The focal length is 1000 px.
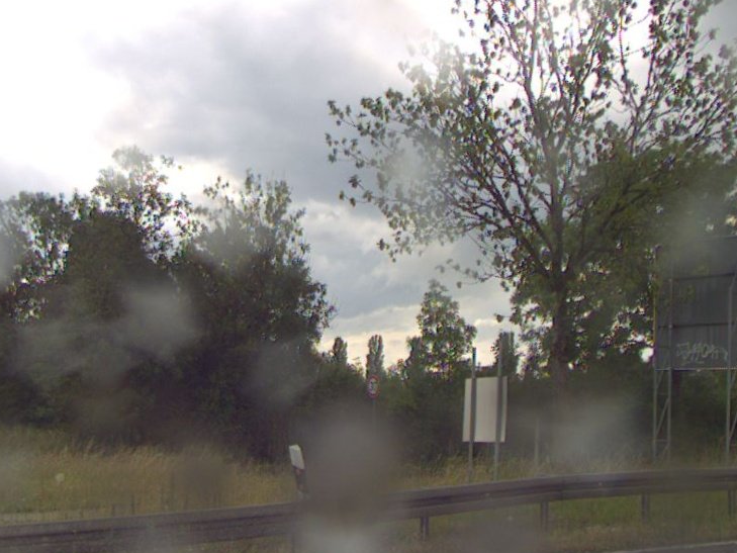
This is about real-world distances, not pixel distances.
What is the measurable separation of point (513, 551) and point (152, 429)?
81.0 feet

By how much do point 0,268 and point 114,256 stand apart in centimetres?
1332

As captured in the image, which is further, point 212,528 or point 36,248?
point 36,248

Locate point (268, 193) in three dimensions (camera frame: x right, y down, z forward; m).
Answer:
(-3.87, -3.04, 38.36)

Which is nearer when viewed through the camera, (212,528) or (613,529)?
(212,528)

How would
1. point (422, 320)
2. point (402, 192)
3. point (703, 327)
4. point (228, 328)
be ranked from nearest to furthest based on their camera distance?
point (703, 327)
point (402, 192)
point (228, 328)
point (422, 320)

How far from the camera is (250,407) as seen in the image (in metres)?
35.1

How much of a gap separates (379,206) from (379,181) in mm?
738

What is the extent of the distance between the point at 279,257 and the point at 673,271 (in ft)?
56.9

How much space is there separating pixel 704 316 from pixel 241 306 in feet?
61.2

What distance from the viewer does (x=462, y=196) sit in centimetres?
2407

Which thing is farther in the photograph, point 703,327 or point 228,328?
point 228,328

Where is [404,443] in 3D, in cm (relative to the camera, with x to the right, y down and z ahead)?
(130, 600, 3771)

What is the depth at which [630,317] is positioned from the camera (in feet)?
136

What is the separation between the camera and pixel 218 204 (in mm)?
38158

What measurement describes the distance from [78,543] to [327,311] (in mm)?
29303

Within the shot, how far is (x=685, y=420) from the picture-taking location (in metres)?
43.4

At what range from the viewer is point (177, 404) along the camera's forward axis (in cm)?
3397

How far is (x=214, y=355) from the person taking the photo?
3523 centimetres

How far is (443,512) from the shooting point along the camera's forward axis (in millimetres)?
12846

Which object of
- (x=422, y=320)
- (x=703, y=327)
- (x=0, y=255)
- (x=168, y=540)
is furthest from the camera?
(x=0, y=255)

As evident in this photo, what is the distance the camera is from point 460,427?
658 inches

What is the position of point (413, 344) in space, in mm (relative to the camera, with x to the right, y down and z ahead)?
(1698, 2561, 40006)
